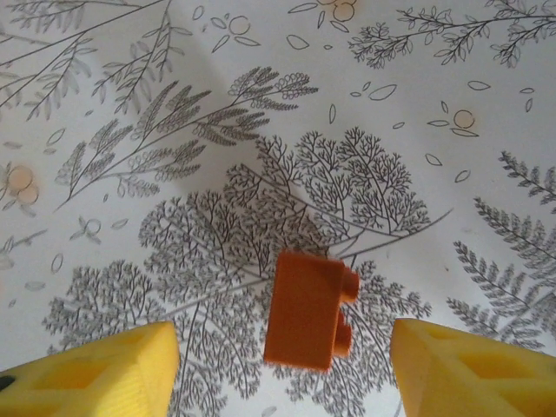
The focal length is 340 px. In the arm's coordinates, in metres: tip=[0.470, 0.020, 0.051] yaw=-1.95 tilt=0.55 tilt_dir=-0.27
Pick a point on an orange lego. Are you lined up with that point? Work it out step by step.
Orange lego: pixel (303, 307)
Spot straight below the gripper: (285, 335)
Error right in the image ≈ 0.006 m
Error up in the image ≈ 0.008 m
Image right, in the arm's axes = (cos(yaw), sin(yaw)) = (cos(-1.95), sin(-1.95)) = (-0.370, -0.929)
Image up, in the arm's axes = (-sin(yaw), cos(yaw)) = (0.929, -0.370)
Move = error right * image right + error up * image up = 0.006 * (-0.370, -0.929) + 0.008 * (0.929, -0.370) = (0.005, -0.009) m
Target = tip + move = (0.470, 0.020) + (0.005, -0.009) = (0.475, 0.011) m
Length of the move = sqrt(0.005^2 + (-0.009)^2) = 0.010 m
Lined up (within 0.02 m)? 0.010 < 0.02, so yes
